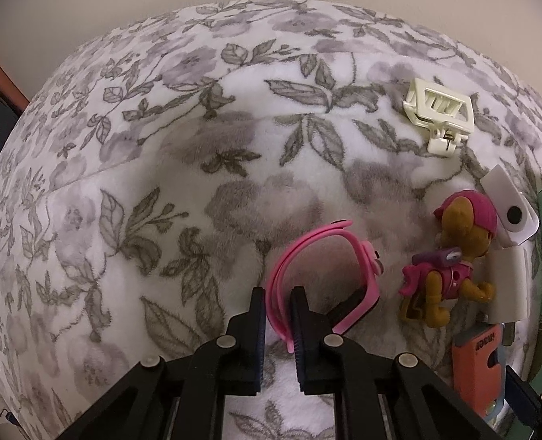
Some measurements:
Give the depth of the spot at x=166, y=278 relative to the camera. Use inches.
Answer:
I'd estimate 5.3 in.
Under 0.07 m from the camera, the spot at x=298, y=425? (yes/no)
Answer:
No.
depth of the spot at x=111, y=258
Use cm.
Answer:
Approximately 14.2 cm.
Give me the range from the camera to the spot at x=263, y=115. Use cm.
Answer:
That's 16.4 cm.
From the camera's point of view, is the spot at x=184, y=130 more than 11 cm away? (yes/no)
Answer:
Yes.
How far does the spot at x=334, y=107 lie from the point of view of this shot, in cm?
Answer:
Roughly 16.0 cm from the viewpoint.
